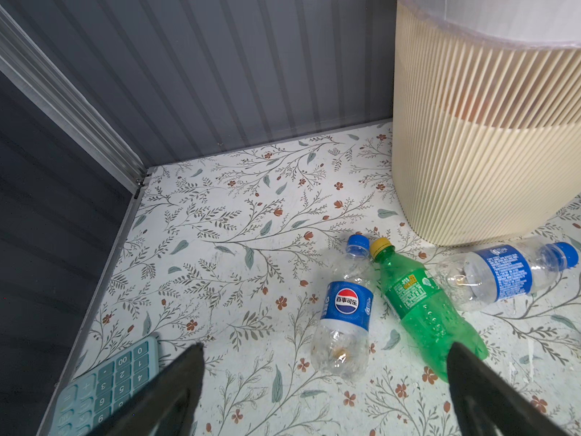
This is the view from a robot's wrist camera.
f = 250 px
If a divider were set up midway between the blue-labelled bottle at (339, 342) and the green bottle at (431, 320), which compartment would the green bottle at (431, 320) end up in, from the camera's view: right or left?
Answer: right
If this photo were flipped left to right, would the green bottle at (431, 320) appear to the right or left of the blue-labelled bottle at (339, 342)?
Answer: left
